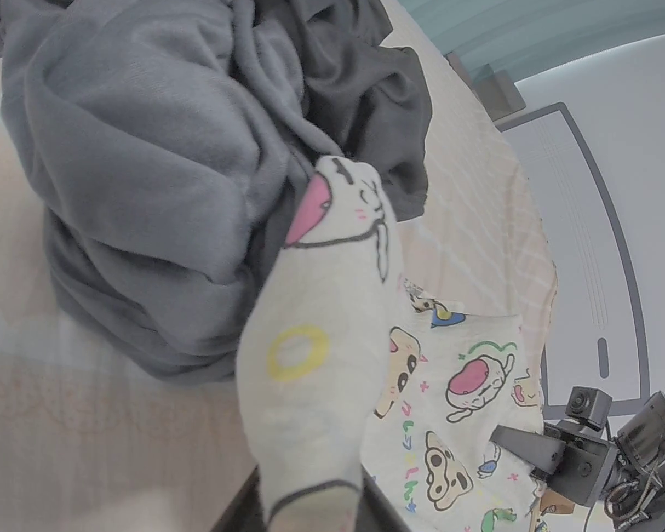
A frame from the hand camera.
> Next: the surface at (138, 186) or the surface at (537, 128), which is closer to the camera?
That would be the surface at (138, 186).
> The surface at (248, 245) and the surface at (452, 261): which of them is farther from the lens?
My answer is the surface at (452, 261).
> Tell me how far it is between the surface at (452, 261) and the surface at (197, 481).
It comes to 32.9 cm.
